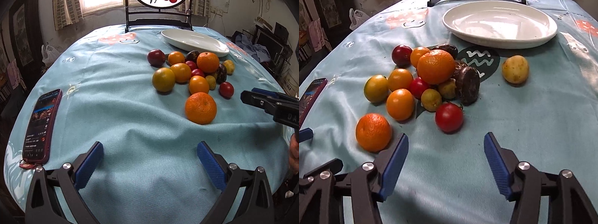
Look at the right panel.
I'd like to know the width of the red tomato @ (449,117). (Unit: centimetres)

3 centimetres.

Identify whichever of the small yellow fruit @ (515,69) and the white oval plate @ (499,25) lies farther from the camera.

The white oval plate.

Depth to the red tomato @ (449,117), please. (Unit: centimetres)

16 centimetres.

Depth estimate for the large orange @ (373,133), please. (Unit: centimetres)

15 centimetres.

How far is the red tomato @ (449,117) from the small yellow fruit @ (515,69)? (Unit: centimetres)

10 centimetres.

